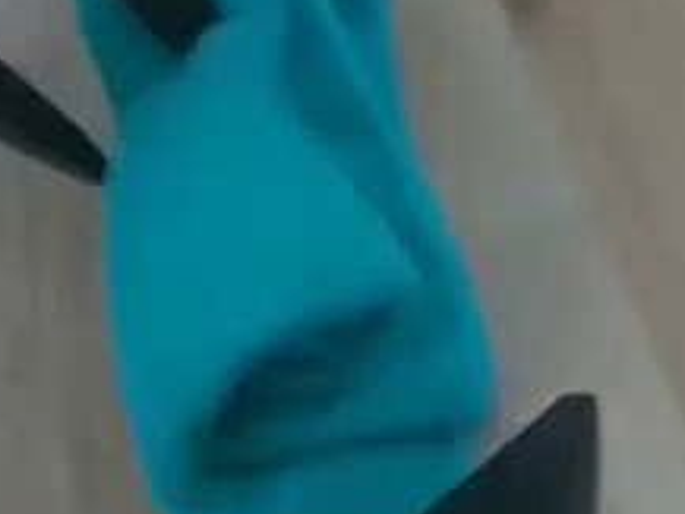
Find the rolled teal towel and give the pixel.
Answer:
[276, 219]

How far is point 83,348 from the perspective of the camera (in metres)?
0.230

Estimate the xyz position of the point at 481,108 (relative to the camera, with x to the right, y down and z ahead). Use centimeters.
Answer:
(3.0, -3.1, 21.7)

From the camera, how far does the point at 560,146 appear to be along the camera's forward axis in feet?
0.670

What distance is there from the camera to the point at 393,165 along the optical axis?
0.205 m

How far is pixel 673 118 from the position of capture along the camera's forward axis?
7.72 inches

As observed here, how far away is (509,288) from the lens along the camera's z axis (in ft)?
0.632

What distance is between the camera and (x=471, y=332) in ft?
0.597

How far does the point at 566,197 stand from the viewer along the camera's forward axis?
0.648ft

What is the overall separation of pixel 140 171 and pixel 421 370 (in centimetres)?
6.8

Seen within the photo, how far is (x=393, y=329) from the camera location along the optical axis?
17.9 centimetres

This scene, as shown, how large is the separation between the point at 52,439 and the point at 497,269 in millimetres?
93

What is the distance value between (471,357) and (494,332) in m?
0.013

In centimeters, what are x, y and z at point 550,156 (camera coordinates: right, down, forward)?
(4.2, -2.0, 20.4)
